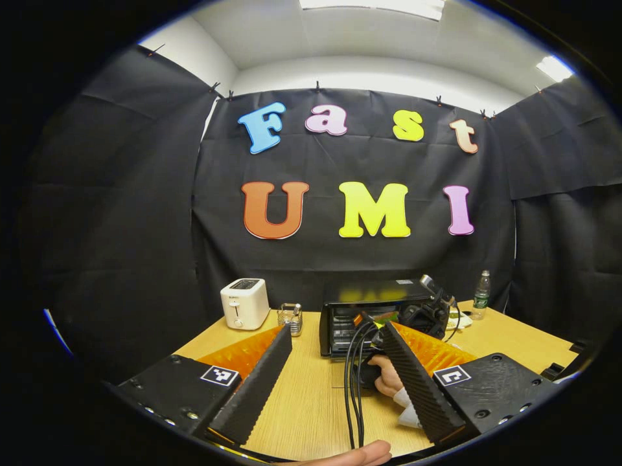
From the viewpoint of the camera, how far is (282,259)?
2.929 ft

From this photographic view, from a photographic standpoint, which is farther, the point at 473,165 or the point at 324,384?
the point at 473,165

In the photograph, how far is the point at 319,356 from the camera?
447mm

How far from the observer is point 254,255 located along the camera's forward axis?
898 mm

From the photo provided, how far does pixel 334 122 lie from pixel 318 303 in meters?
0.992

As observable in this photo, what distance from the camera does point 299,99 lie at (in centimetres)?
91.0

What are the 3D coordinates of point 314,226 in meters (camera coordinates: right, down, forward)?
(0.015, -0.030, 0.900)

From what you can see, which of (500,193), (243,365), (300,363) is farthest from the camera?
(500,193)

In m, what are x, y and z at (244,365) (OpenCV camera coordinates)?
(-0.038, 0.077, 0.083)

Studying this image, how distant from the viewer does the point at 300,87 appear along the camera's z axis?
3.055 feet

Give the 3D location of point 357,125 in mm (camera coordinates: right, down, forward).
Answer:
(219, -626, 907)

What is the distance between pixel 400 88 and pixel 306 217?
112.6 cm

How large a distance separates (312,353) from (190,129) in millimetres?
1277

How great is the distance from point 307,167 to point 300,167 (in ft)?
0.108

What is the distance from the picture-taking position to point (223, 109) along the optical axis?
0.888 m

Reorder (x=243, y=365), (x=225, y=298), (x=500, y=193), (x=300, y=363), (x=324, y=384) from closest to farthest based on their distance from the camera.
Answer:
1. (x=243, y=365)
2. (x=324, y=384)
3. (x=300, y=363)
4. (x=225, y=298)
5. (x=500, y=193)

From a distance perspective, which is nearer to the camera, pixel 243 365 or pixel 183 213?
pixel 243 365

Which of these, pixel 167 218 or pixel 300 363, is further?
pixel 167 218

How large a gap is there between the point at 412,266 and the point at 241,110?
1266 mm

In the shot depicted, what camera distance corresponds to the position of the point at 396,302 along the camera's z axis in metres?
0.415

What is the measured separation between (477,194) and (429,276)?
57.7 centimetres

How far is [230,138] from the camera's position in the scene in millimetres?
907

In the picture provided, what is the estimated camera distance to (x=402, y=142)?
892 mm
